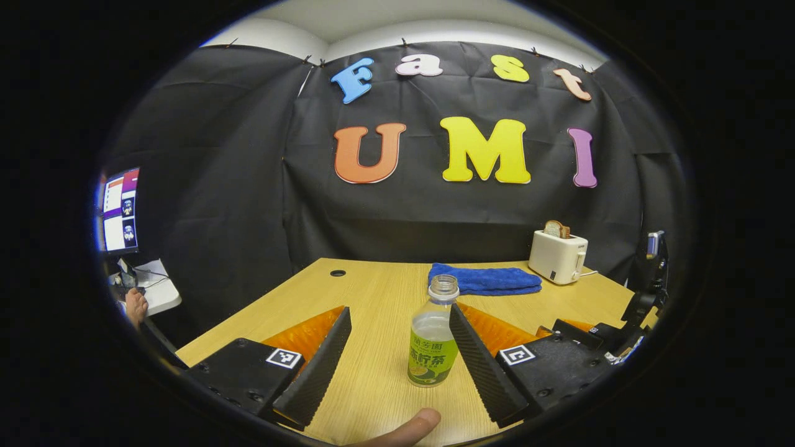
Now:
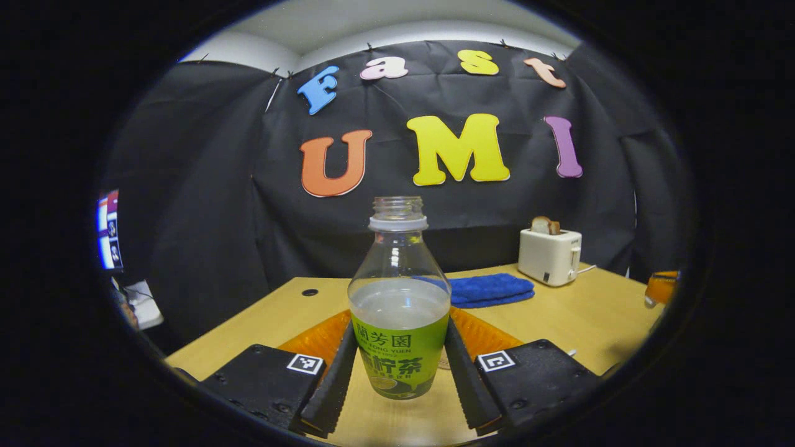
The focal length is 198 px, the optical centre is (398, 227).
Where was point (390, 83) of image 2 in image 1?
[425, 80]
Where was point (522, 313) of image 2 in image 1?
[530, 304]
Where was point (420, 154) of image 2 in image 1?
[451, 152]
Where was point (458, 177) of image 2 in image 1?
[484, 177]
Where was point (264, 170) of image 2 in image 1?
[295, 154]
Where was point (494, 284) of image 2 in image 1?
[507, 276]
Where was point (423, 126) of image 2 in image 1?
[456, 126]
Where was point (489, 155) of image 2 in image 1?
[514, 159]
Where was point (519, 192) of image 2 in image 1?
[537, 196]
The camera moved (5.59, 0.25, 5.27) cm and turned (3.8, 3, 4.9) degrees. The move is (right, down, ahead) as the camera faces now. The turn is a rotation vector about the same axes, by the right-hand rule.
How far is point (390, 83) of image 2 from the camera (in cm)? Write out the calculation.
Match in image 1: (425, 80)
Lens distortion: too large to triangulate
Depth by eye: about 60.6 cm
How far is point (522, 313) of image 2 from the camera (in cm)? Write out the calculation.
Match in image 1: (530, 304)
Lens distortion: too large to triangulate
Depth by eye: about 32.5 cm
